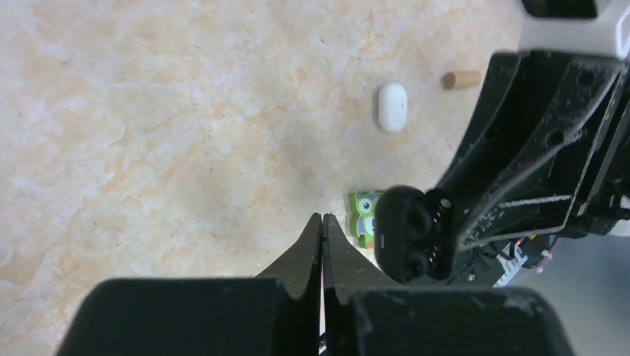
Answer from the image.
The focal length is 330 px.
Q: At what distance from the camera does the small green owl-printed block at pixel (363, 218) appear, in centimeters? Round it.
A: 40 cm
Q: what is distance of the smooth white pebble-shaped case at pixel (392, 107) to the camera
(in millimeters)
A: 431 mm
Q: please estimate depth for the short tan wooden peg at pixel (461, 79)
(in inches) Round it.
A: 19 in
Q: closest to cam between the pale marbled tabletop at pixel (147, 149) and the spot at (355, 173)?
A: the pale marbled tabletop at pixel (147, 149)
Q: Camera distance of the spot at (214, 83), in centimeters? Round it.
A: 38 cm
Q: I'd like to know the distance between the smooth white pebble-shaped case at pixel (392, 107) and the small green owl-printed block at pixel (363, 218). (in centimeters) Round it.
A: 15 cm
